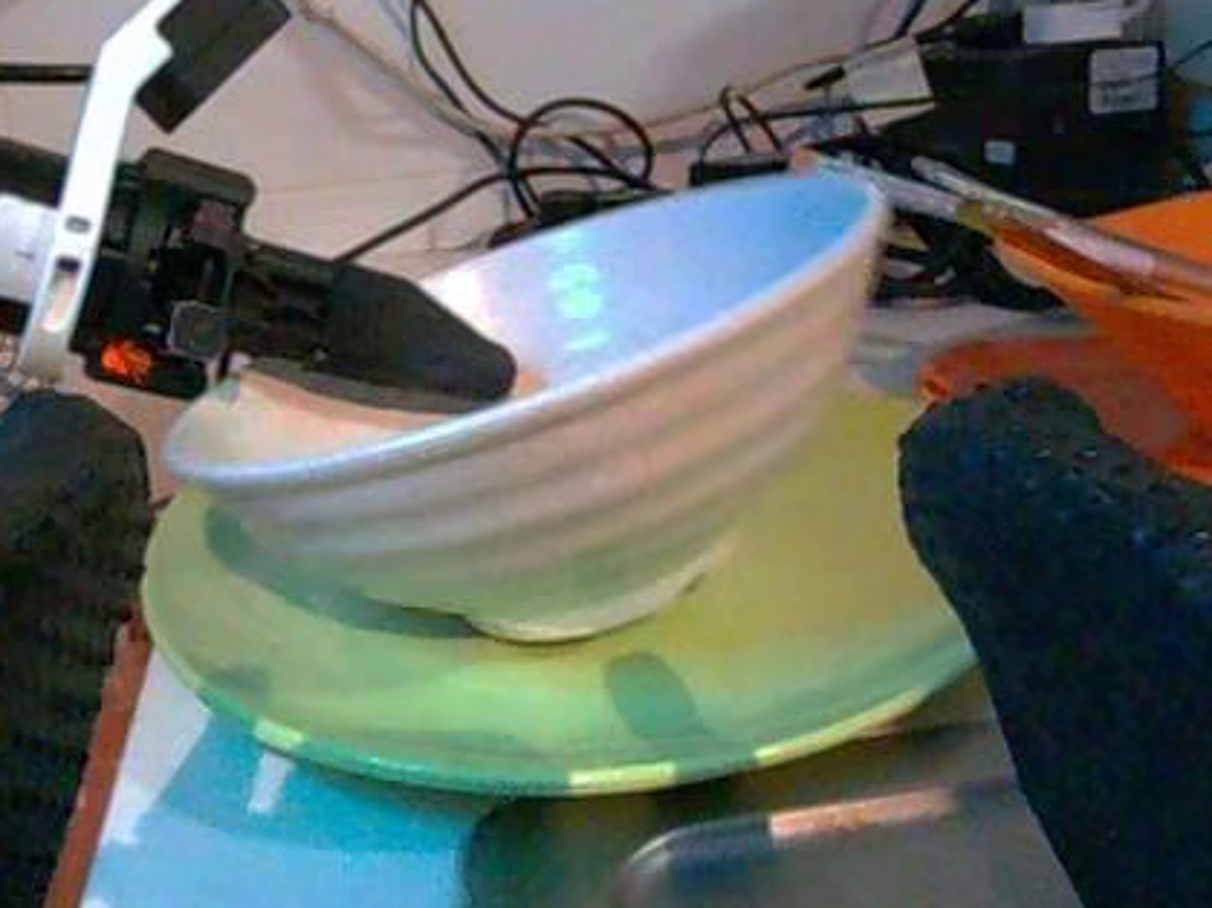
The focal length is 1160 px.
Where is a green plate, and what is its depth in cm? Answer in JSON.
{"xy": [822, 631], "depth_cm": 24.2}
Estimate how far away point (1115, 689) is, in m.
0.074
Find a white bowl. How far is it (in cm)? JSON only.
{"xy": [634, 435], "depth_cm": 20.0}
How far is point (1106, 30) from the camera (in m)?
0.646
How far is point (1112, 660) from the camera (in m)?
0.074
